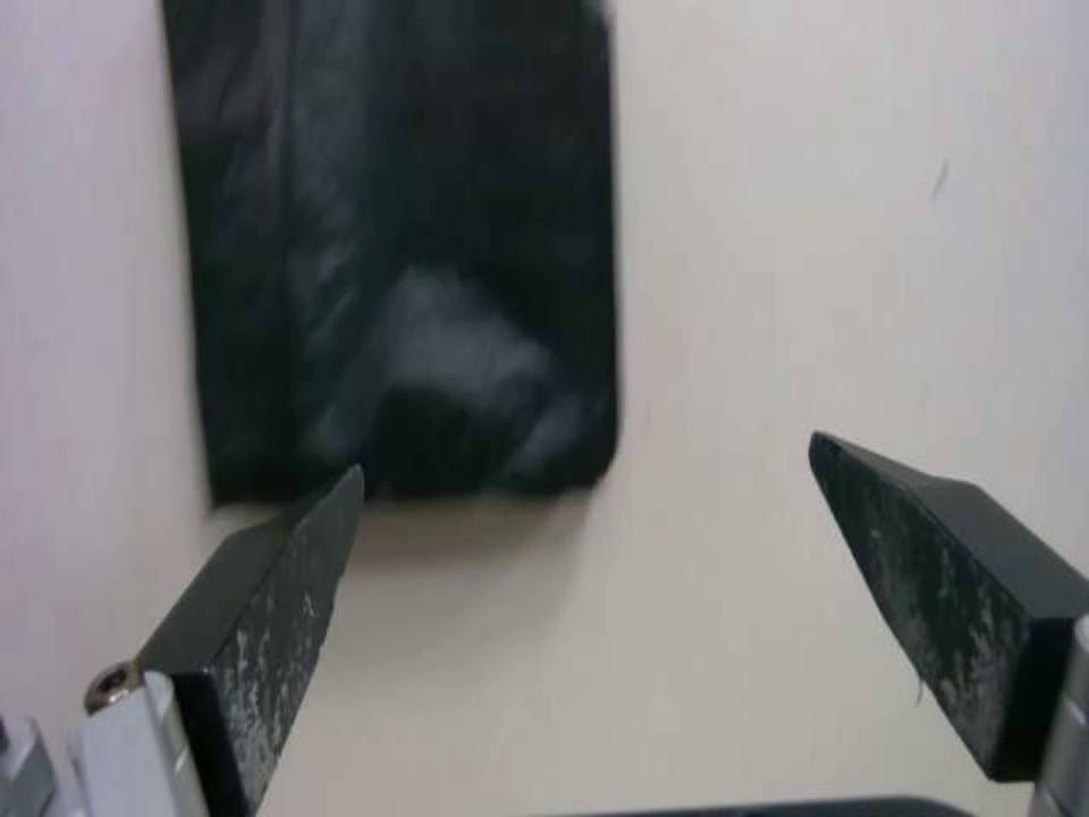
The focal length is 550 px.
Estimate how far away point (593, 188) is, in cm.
41.6
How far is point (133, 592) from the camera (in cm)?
48.5
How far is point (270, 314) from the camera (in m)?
0.398
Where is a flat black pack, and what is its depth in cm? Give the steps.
Pixel: (397, 251)
Opposite edges: (190, 253), (614, 244)
Size in pixels = √((614 - 190)² + (253 - 244)²) = 424 px
Actual size ≈ 31.6 cm
Depth = focal length × actual size / size in pixels = 550 × 31.6 / 424 = 41.0 cm
